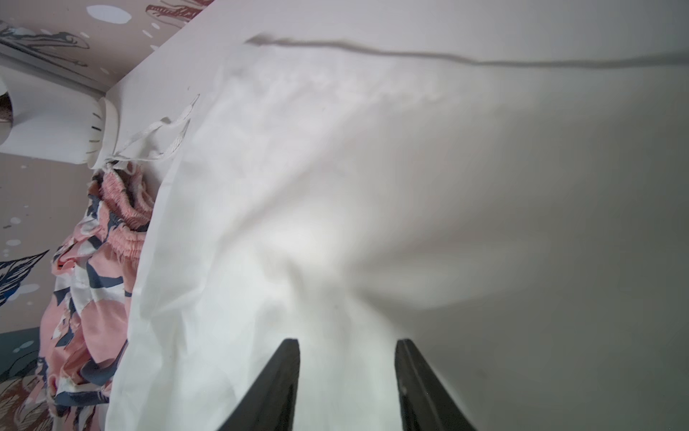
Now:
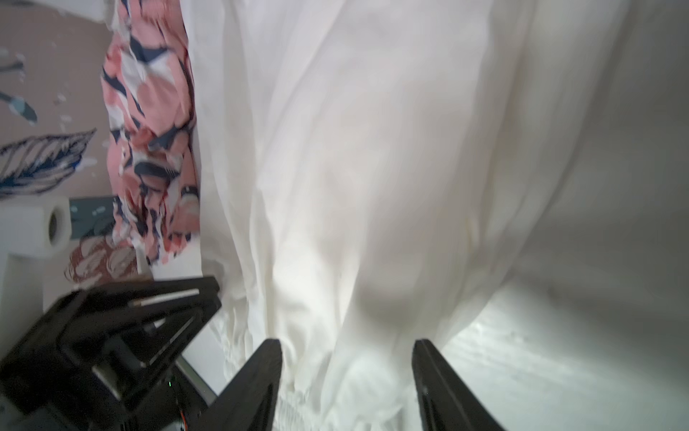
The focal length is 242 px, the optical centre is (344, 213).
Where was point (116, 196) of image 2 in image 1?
[43, 358]
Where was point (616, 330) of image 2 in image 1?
out of view
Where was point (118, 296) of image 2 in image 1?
moved
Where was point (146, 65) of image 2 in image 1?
[100, 290]
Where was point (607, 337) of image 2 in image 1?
out of view
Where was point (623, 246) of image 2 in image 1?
out of view
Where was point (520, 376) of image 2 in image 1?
out of view
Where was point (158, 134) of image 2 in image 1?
[98, 362]
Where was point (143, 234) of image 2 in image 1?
[64, 410]
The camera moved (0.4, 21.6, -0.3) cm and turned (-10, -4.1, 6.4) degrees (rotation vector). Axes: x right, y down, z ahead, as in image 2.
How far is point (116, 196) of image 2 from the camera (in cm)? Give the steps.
In image 1: (43, 358)
Lens distortion: small, but non-square pixels can throw off triangulation
Estimated depth: about 44.8 cm
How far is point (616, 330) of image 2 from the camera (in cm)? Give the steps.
In image 1: out of view, so can't triangulate
Estimated depth: about 9.3 cm
